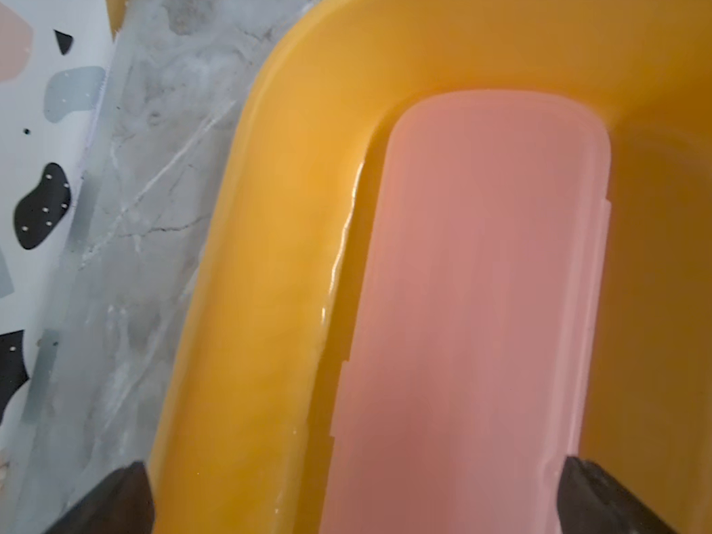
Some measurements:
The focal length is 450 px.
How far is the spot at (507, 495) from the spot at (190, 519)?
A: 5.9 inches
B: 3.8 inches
B
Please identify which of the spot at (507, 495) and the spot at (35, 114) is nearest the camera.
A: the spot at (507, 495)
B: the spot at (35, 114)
A
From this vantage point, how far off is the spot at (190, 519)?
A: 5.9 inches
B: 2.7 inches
A
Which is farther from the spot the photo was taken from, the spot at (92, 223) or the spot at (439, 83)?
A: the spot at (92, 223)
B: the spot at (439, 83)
A
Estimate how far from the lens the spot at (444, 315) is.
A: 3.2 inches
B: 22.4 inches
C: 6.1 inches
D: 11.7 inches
C
